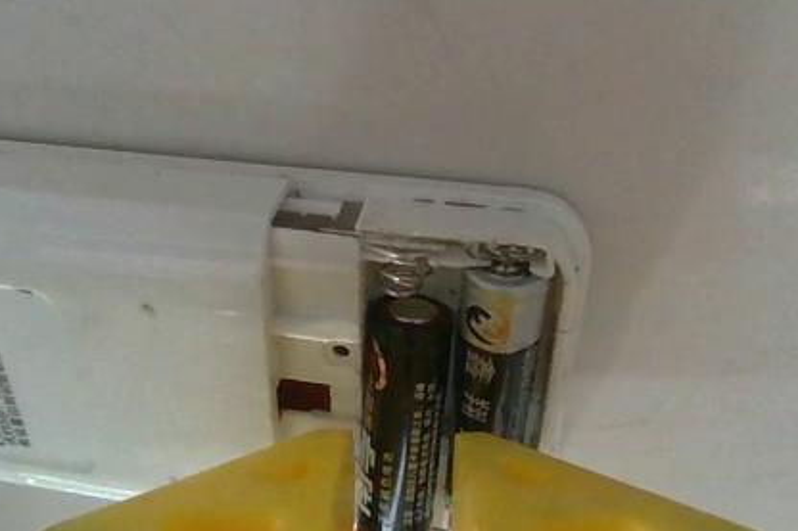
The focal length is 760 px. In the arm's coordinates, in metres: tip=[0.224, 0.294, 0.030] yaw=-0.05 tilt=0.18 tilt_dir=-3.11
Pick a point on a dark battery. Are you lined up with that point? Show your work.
Dark battery: at (409, 330)
Spot straight below the gripper: (406, 466)
Gap right in the picture ≈ 0.000 m
Gap up in the picture ≈ 0.022 m
Picture right, in the arm's axes = (cos(yaw), sin(yaw)) = (cos(-0.05), sin(-0.05)) = (0.999, -0.050)
Picture up, in the arm's axes = (-sin(yaw), cos(yaw)) = (0.050, 0.999)
Move = gap right × picture right + gap up × picture up = 0.000 × (0.999, -0.050) + 0.022 × (0.050, 0.999) = (0.001, 0.022) m
Goal = tip + move = (0.224, 0.294) + (0.001, 0.022) = (0.225, 0.316) m
Length of the move = √(0.001² + 0.022²) = 0.022 m
Lined up (within 0.02 m)? 0.022 ≥ 0.02, so no
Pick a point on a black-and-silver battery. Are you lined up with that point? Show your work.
Black-and-silver battery: at (503, 303)
Spot straight below the gripper: (406, 466)
Gap right in the picture ≈ 0.010 m
Gap up in the picture ≈ 0.026 m
Picture right, in the arm's axes = (cos(yaw), sin(yaw)) = (cos(-0.05), sin(-0.05)) = (0.999, -0.050)
Picture up, in the arm's axes = (-sin(yaw), cos(yaw)) = (0.050, 0.999)
Move = gap right × picture right + gap up × picture up = 0.010 × (0.999, -0.050) + 0.026 × (0.050, 0.999) = (0.011, 0.025) m
Goal = tip + move = (0.224, 0.294) + (0.011, 0.025) = (0.235, 0.319) m
Length of the move = √(0.011² + 0.025²) = 0.027 m
Lined up (within 0.02 m)? 0.027 ≥ 0.02, so no
